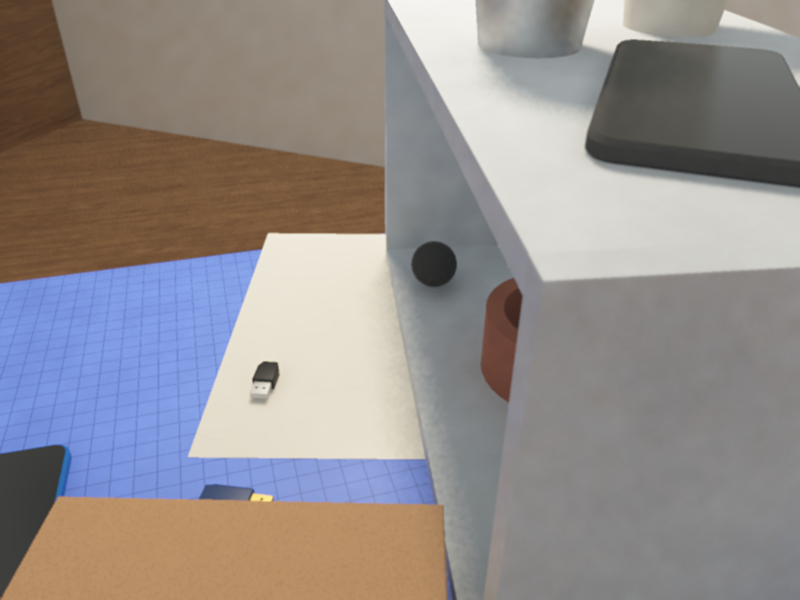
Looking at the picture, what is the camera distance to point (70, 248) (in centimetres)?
237.9

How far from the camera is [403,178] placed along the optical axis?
1.862 ft

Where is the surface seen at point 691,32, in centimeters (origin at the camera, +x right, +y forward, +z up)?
(16.6, 38.1, 15.3)

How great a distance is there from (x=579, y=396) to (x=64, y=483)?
329 mm

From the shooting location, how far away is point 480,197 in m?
0.222

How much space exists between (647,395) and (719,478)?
0.049 meters

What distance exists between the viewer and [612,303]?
0.165 meters

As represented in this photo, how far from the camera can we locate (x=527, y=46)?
0.336m

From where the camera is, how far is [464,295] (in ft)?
1.776

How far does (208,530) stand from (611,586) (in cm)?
16.7

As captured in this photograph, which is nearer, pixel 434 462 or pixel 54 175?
pixel 434 462

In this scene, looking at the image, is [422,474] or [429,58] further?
[422,474]

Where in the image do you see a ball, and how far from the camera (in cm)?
(434, 264), 52.7 cm

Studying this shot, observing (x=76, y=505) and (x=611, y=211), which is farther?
(x=76, y=505)

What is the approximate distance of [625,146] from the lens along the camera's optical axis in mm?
216

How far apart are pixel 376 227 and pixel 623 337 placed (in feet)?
7.816

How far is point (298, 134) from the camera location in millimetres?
3108

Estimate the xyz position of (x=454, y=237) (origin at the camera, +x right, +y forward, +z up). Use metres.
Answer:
(0.049, 0.605, 0.057)
